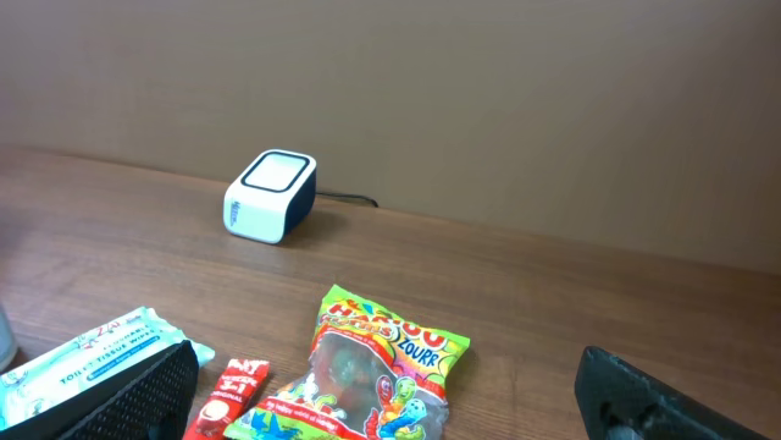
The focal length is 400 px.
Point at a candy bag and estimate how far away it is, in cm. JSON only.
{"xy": [367, 396], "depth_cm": 27.5}
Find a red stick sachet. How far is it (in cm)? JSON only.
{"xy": [245, 373], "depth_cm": 30.6}
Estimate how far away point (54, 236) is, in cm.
47.6
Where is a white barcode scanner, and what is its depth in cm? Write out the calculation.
Location: (270, 196)
Opposite edges: (231, 185), (312, 205)
Size in pixels = sqrt((312 - 231)**2 + (205 - 185)**2) = 83 px
Actual size ~ 10.9 cm
Distance from the camera = focal length * actual size / size in pixels = 400 * 10.9 / 83 = 52.5 cm
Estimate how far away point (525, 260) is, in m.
0.54
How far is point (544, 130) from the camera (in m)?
0.56
